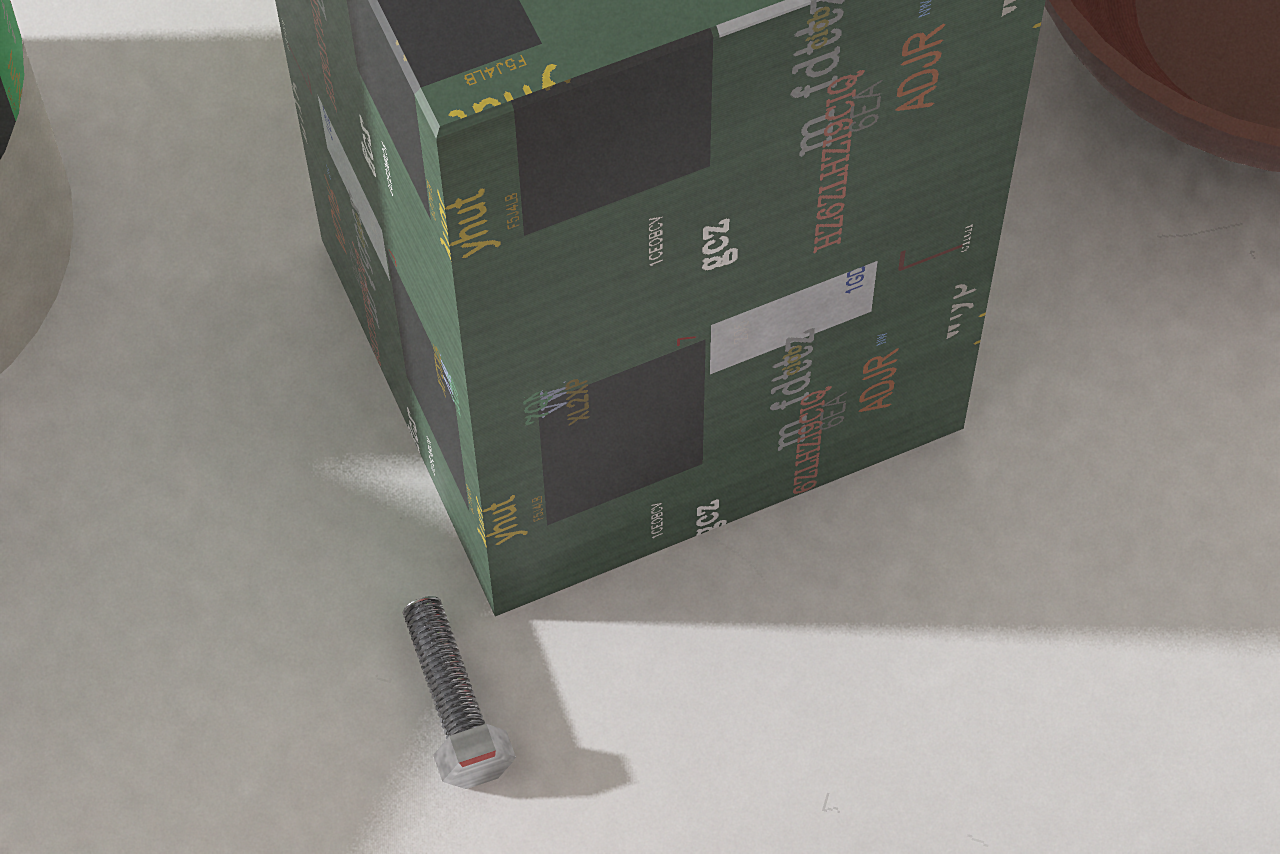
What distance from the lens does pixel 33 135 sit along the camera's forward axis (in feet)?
1.381

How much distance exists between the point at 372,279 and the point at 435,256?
0.217 feet

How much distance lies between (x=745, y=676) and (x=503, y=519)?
0.046m

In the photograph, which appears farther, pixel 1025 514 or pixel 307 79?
pixel 1025 514

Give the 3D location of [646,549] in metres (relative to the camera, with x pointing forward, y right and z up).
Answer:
(0.419, 0.001, -0.018)

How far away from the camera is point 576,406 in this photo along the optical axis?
0.373 metres

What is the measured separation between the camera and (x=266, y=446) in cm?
43.1

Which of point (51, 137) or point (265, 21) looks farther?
point (265, 21)

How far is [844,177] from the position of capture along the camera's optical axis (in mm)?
352

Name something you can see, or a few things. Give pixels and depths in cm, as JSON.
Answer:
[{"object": "bolt", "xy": [455, 702], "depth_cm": 40.3}]

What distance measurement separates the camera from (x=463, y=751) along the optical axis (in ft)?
1.302

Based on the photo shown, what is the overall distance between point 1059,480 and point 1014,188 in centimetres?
5.2

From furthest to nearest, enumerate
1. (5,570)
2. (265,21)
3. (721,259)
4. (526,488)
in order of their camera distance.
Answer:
(265,21), (5,570), (526,488), (721,259)

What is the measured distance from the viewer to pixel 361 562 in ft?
1.382

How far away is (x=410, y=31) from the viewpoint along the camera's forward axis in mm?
315

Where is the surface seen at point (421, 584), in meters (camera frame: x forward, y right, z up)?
(0.419, -0.032, -0.023)

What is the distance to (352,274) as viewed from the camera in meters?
0.426

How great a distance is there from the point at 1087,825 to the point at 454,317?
0.402 feet
